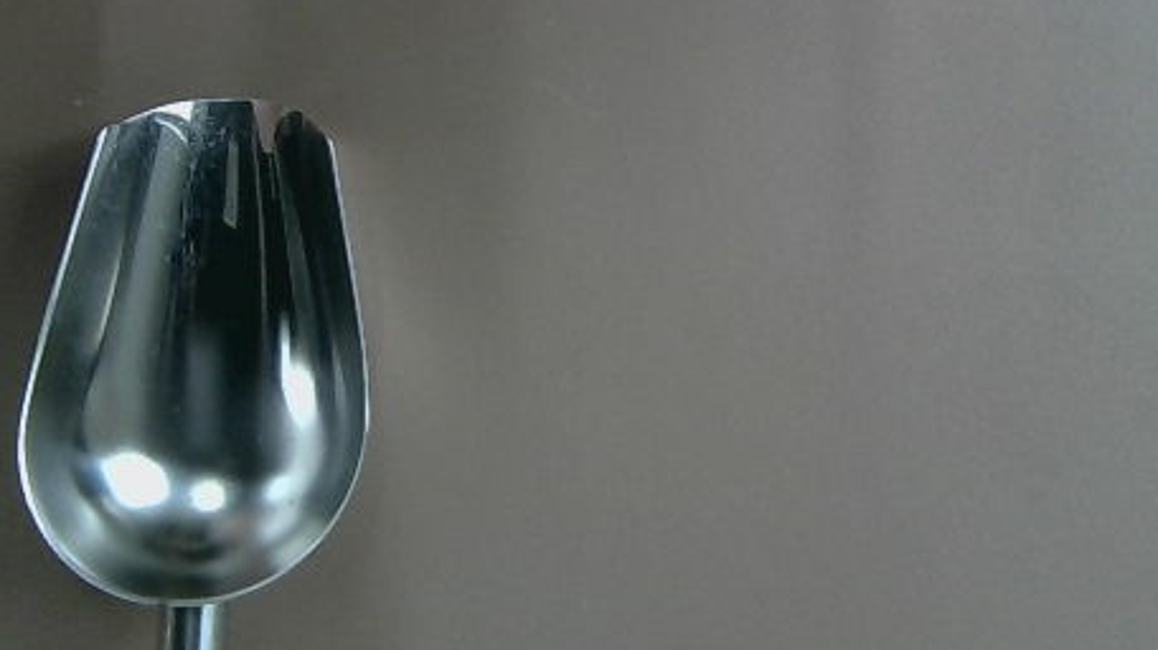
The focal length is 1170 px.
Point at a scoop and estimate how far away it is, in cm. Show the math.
Pixel: (199, 371)
Opposite edges: (23, 399), (358, 473)
Size in pixels = sqrt((358 - 23)^2 + (473 - 399)^2) = 343 px
Physical size ≈ 9.7 cm
Depth = focal length * physical size / size in pixels = 1170 * 9.7 / 343 = 33.1 cm
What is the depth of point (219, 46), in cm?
37.4
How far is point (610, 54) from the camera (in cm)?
38.2
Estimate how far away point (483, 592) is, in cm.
37.8
